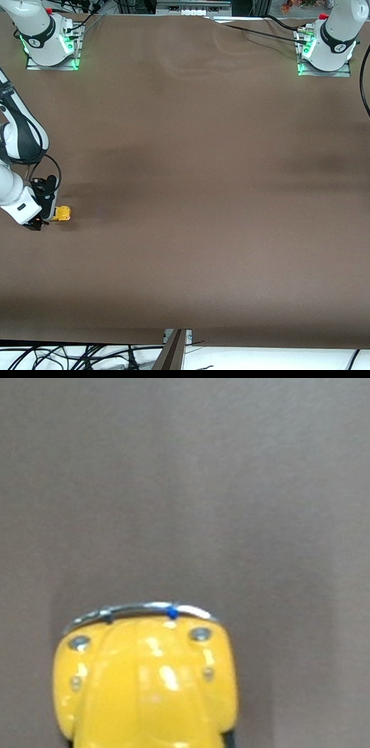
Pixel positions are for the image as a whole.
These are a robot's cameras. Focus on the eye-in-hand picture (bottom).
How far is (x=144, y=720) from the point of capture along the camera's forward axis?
0.148 metres

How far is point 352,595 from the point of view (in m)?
0.176

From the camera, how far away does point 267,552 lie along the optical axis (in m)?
0.176

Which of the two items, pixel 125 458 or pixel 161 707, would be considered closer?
pixel 161 707

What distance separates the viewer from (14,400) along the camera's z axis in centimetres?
17.6

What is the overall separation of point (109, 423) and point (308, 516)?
0.198 feet

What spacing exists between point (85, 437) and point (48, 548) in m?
0.032

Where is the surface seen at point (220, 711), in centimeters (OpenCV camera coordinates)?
(0.9, 3.7, 15.5)

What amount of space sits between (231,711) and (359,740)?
44 mm

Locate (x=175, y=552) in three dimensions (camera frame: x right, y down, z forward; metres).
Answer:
(-0.003, -0.003, 0.176)

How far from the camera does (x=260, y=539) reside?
176 mm

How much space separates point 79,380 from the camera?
0.578ft

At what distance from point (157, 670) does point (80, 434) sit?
6.9 cm

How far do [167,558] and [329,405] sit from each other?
0.199ft

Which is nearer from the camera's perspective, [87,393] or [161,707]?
[161,707]

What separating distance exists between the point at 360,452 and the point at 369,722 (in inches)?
2.95

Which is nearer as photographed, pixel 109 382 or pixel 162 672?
pixel 162 672

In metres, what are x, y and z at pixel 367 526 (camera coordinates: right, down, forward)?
(0.050, -0.010, 0.176)

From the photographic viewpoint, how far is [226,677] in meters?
0.157

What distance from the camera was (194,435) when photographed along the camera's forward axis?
17.6 cm

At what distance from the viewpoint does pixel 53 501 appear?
0.176 meters
